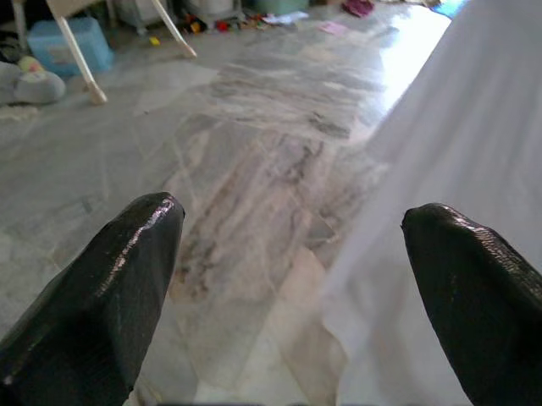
Of the point at <492, 246> and the point at <271, 193>, the one with the larger depth is the point at <271, 193>.
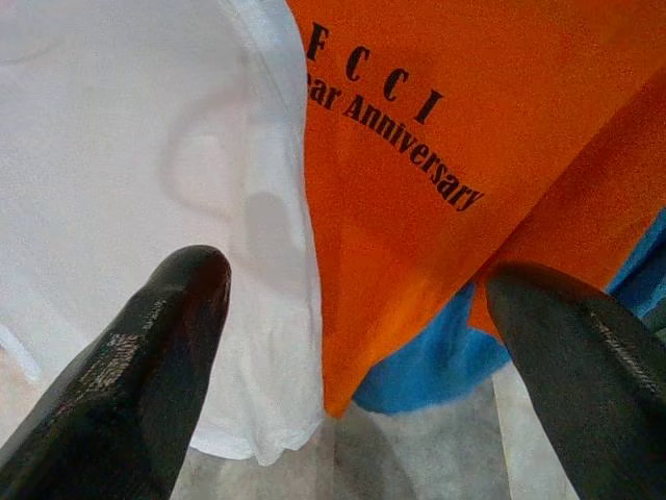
Of the point at <455, 468> and the point at <535, 367>, the one with the larger depth is the point at <455, 468>.
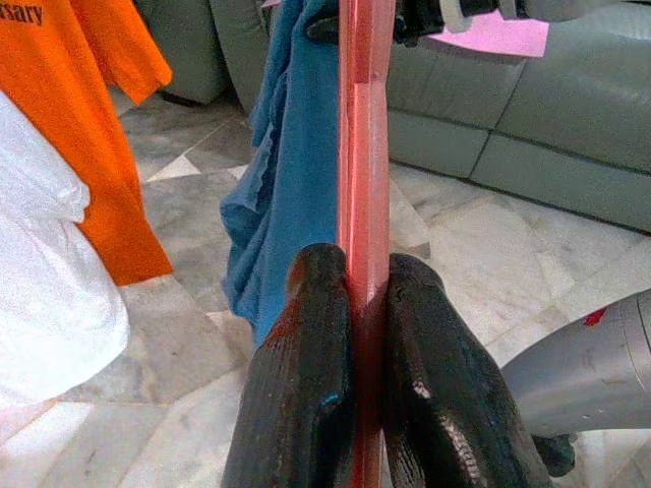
Of the point at <84, 450> and the point at <422, 34>, the one with the larger depth is the point at <84, 450>.
